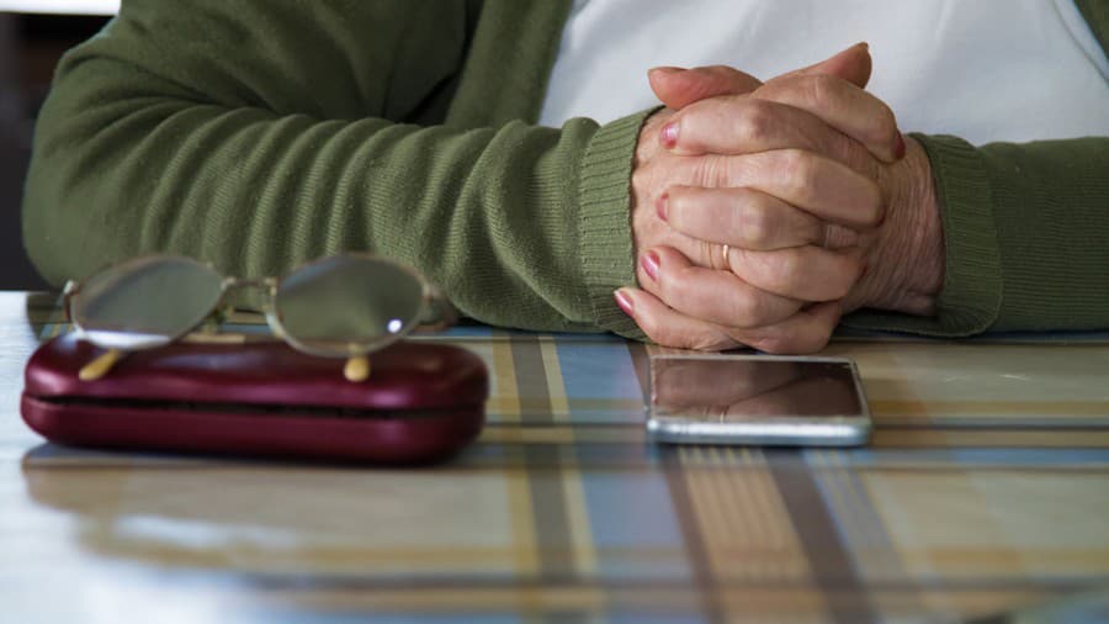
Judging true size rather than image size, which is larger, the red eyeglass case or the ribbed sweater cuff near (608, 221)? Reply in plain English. The red eyeglass case, in real size.
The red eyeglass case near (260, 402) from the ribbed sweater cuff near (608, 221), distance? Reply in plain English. About 0.217m, straight-line.
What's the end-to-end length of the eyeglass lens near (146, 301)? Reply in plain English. I'd guess 0.053m.
